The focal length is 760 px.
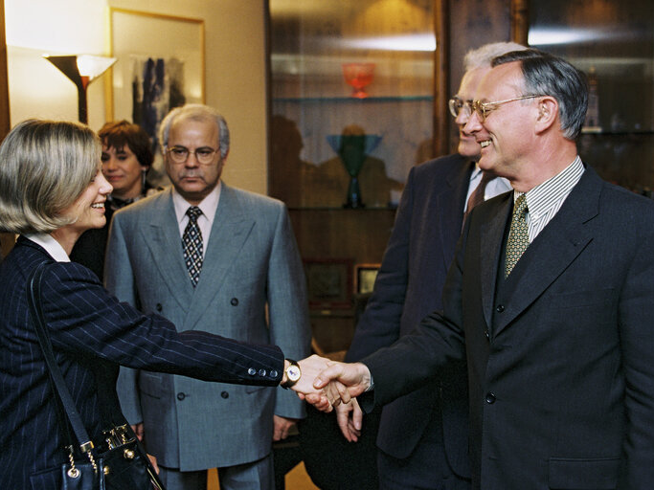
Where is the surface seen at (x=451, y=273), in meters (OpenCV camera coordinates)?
(0.36, 0.08, 2.20)

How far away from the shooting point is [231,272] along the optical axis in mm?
2668

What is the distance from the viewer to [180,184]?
2.75 m

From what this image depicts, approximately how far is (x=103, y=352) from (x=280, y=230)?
1130 millimetres

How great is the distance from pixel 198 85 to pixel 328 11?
2.76ft

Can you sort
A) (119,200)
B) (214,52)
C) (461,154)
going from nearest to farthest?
(461,154) < (119,200) < (214,52)

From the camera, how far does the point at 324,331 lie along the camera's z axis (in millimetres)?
4415

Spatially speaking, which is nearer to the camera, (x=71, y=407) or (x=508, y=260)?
(x=71, y=407)

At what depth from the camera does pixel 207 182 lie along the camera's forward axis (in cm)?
276

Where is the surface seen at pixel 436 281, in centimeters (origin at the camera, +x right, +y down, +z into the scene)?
(35, 12, 245)

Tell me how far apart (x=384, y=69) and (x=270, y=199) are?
1.70m

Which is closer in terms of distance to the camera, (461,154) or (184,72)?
(461,154)

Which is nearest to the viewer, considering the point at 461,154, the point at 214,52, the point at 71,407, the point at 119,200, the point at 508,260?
the point at 71,407

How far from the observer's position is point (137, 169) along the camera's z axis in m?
3.63

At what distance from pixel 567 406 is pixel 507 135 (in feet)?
2.26

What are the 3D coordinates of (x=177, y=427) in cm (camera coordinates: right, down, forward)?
(-51, 63, 262)

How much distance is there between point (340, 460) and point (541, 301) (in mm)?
1369

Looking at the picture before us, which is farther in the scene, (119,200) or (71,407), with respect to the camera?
(119,200)

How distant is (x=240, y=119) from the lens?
4424 millimetres

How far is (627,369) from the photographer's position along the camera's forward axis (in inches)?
68.1

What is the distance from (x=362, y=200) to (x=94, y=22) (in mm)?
1692

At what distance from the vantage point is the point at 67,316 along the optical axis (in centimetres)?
172

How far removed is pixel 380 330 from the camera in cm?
262
